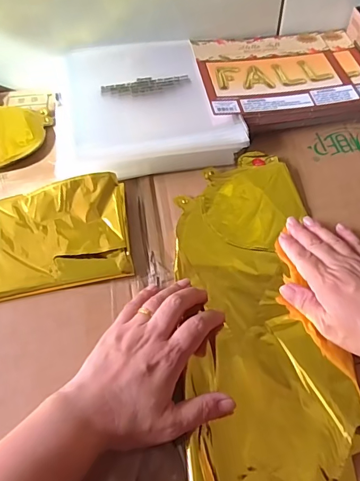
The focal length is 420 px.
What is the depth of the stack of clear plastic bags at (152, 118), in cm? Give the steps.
Endpoints: (54, 127), (248, 128)
Actual span ≈ 24.4 cm
Span in pixels = √((248 − 54)² + (128 − 127)²) = 194 px
Depth = focal length × actual span / span in pixels = 420 × 24.4 / 194 = 52.8 cm
